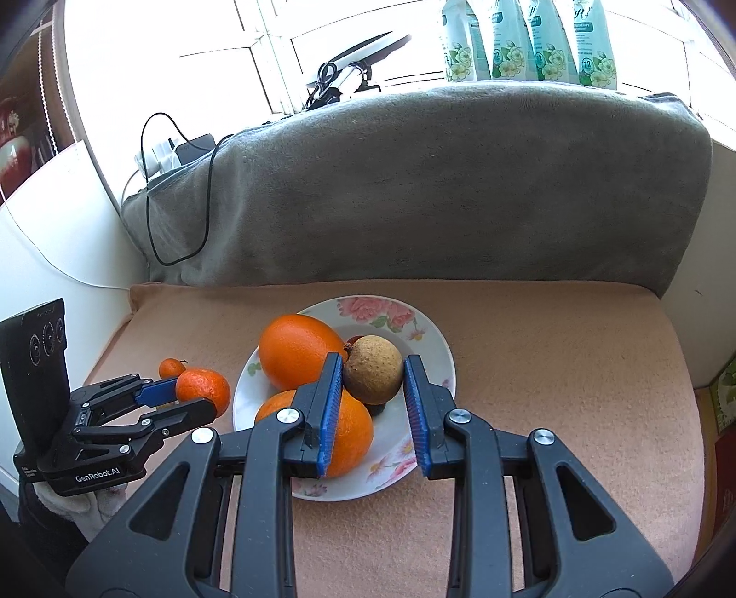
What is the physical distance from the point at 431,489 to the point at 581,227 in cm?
22.8

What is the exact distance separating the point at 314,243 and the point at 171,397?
19.2 centimetres

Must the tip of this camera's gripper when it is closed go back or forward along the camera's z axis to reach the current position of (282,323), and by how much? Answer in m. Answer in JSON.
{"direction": "forward", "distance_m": 0.080}

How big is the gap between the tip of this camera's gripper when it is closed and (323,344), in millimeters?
77

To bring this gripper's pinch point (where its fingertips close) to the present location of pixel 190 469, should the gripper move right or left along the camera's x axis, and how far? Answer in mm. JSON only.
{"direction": "left", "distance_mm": 47}

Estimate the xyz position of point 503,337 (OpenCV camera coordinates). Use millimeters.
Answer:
(111, 39, 215)

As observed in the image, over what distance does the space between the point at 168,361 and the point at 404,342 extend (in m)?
0.273

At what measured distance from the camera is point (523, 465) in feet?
0.204

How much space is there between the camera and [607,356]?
16.6cm

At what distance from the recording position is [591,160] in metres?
0.141

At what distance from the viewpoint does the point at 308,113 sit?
20.6cm

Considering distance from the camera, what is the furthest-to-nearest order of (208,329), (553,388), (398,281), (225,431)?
(208,329), (398,281), (225,431), (553,388)

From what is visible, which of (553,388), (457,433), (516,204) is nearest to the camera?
(457,433)

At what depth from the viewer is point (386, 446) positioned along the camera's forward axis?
0.168 meters

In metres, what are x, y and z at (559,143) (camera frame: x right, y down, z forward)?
(0.133, -0.103, 0.146)

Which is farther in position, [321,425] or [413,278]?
[413,278]

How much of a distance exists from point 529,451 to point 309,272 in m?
0.274

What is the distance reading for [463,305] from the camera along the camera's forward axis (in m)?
0.248

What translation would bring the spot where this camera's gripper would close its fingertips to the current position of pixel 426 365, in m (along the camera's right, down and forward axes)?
(0.041, 0.019, 0.072)

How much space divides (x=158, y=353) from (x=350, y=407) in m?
0.354

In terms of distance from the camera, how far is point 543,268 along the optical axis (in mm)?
226

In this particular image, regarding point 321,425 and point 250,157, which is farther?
point 250,157

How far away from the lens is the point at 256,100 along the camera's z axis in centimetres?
78.9

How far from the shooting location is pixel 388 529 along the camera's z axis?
133 millimetres

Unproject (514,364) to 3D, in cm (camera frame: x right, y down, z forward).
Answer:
(11.3, 5.8, 19.6)

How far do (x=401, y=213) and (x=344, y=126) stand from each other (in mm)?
85
